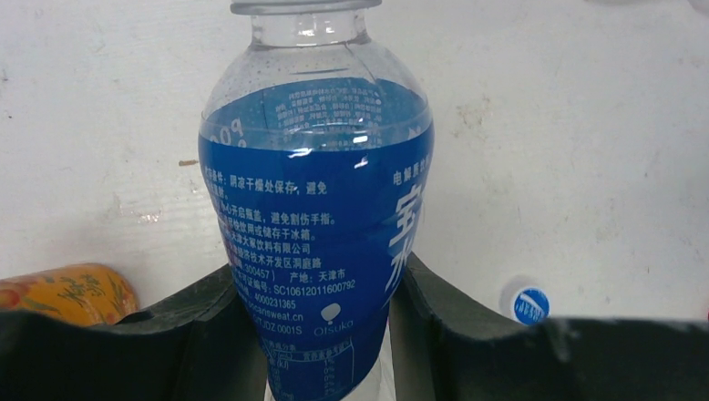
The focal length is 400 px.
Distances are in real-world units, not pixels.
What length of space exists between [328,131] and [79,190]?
9.50 inches

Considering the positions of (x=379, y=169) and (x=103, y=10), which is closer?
(x=379, y=169)

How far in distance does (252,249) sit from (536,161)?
25.3 centimetres

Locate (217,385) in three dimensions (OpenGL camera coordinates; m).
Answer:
(-0.026, -0.035, -0.075)

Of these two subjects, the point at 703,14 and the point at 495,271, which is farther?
the point at 703,14

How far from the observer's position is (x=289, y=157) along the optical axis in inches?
2.75

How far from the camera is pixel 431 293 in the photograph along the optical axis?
0.092 m

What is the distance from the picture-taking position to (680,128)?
0.967 feet

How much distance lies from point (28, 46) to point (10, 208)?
103mm

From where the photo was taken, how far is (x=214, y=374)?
7.3 cm

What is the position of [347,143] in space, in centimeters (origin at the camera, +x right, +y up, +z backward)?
(-0.1, 1.0, -7.1)

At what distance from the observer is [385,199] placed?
7.7 centimetres

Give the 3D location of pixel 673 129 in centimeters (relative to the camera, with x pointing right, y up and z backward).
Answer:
(23.7, 5.2, -29.4)

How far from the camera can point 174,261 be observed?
0.814 feet

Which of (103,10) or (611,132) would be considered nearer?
(103,10)

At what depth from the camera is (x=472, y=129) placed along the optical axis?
0.276 meters

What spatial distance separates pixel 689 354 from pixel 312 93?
0.063 meters

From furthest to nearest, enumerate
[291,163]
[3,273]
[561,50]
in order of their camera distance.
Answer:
1. [561,50]
2. [3,273]
3. [291,163]

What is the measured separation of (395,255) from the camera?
8.9cm

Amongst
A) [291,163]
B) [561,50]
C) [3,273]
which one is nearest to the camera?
[291,163]

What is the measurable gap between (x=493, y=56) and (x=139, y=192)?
0.843 ft

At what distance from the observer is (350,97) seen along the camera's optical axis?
7.4cm

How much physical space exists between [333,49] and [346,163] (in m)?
0.024
